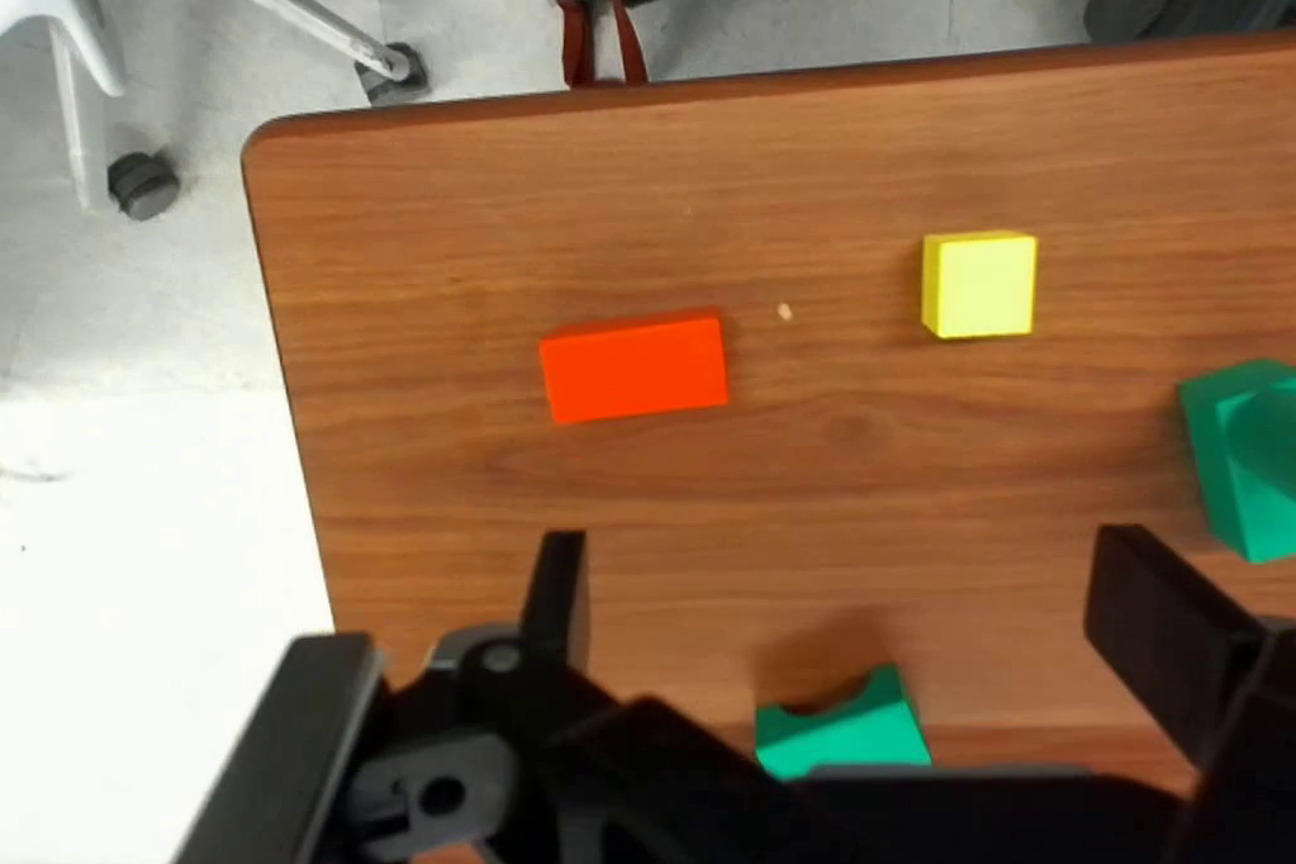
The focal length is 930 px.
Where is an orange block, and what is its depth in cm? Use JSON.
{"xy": [637, 369], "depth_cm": 30.1}
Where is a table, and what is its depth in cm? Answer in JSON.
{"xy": [637, 190], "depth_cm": 32.1}
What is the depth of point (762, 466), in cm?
35.2
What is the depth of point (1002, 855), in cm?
8.5
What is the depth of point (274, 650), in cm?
130.7
